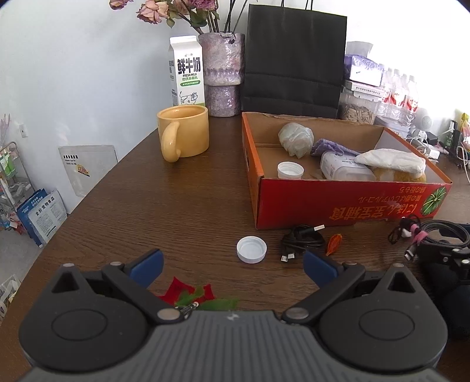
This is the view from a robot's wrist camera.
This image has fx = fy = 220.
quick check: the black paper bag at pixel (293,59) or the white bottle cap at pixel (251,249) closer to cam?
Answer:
The white bottle cap.
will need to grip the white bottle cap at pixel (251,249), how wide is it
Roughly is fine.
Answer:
30 millimetres.
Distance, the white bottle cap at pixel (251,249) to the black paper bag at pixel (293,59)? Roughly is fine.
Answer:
481 millimetres.
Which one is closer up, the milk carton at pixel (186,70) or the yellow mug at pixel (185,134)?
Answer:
The yellow mug.
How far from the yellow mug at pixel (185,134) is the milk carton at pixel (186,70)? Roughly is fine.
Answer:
224 millimetres.
